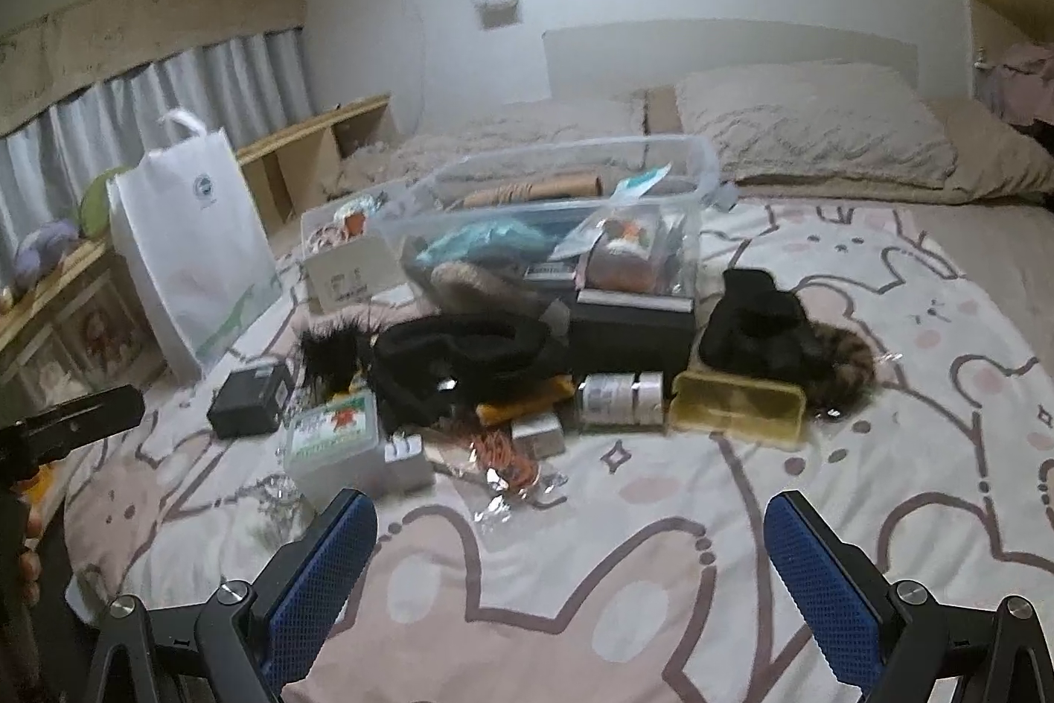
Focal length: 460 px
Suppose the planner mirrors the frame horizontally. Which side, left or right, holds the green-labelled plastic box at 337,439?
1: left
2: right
2
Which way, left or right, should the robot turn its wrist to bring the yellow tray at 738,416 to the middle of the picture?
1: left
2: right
2
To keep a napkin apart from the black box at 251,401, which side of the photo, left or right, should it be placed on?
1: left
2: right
2
